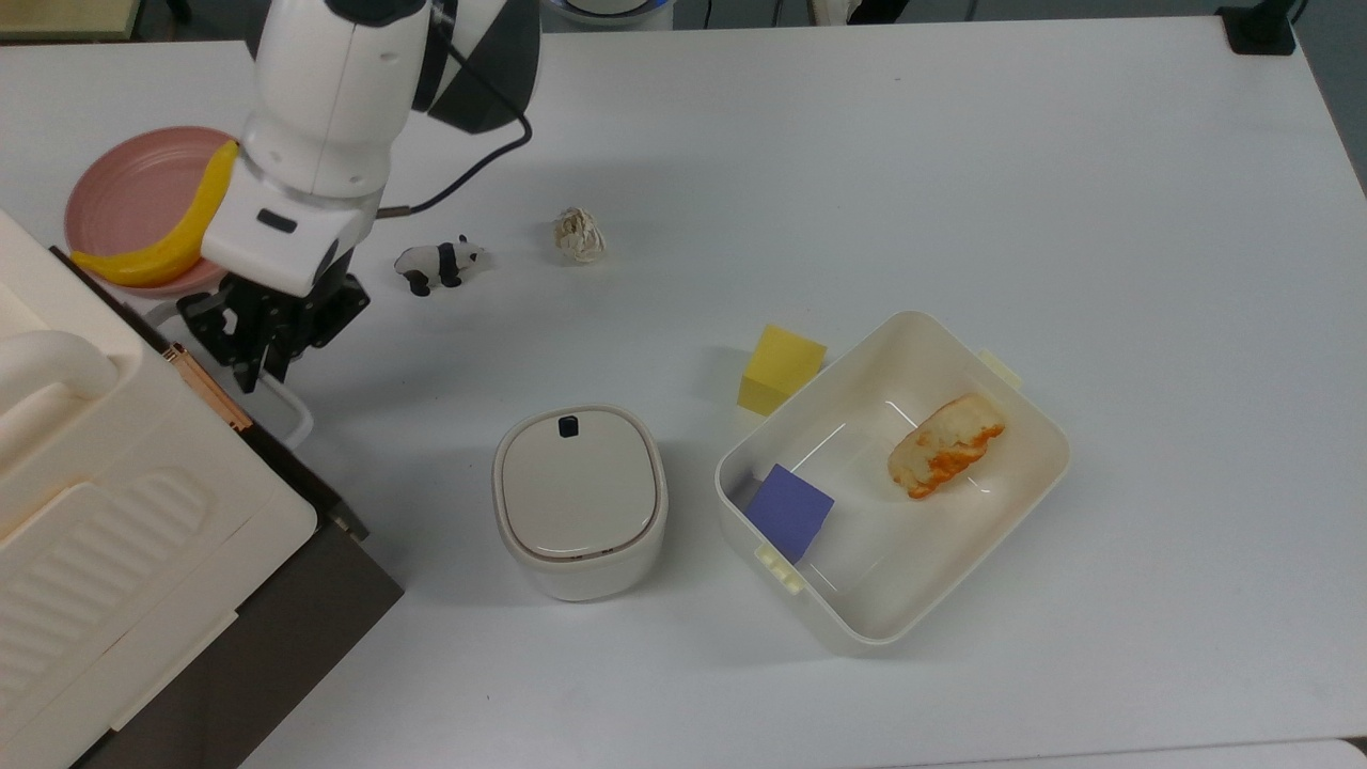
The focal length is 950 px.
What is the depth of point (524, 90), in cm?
63.7
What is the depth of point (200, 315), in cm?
64.1
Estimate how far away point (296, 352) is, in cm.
72.4
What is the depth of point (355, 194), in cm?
57.8
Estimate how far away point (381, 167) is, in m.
0.588
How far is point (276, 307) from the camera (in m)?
0.662
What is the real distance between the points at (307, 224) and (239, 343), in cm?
17.3
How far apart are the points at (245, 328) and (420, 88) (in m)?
0.222
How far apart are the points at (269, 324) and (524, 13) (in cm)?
27.8
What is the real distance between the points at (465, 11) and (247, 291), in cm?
23.7
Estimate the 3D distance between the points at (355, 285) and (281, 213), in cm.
14.8
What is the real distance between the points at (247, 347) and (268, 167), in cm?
18.2
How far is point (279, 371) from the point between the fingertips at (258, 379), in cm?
2.4
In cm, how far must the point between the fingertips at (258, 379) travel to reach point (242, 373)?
2.9
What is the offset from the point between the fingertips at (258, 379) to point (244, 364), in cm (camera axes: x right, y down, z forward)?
0.5, -1.1, -3.7
